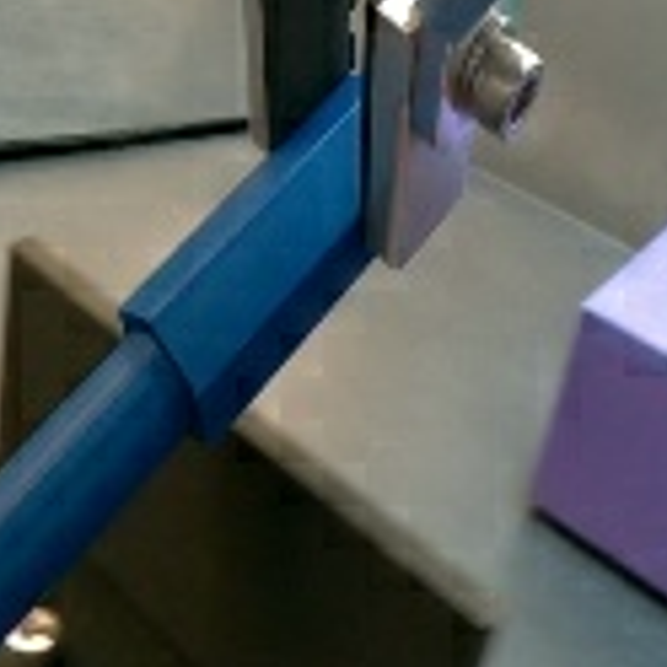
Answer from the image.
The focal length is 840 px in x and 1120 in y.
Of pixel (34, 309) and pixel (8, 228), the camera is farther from pixel (8, 228).
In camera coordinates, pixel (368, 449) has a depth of 265 mm.
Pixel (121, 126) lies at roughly 406 mm from the camera.
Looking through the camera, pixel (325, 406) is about 278 mm away.
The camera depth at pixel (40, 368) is 182 mm.
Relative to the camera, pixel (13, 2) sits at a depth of 375 mm.
